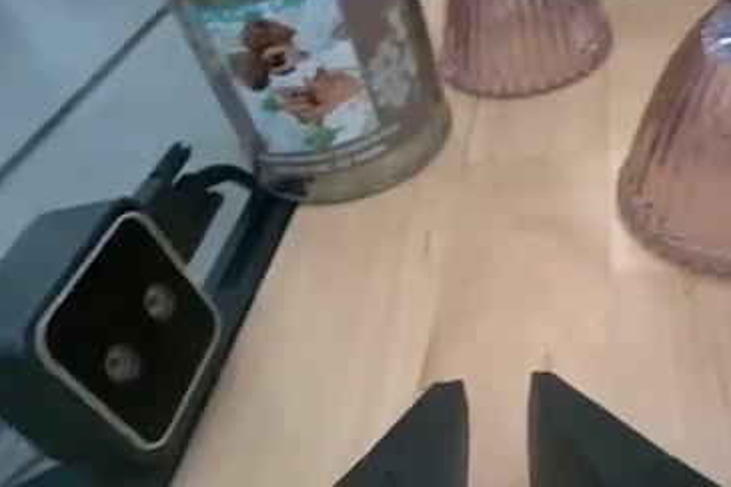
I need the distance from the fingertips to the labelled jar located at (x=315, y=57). ~12.5 cm
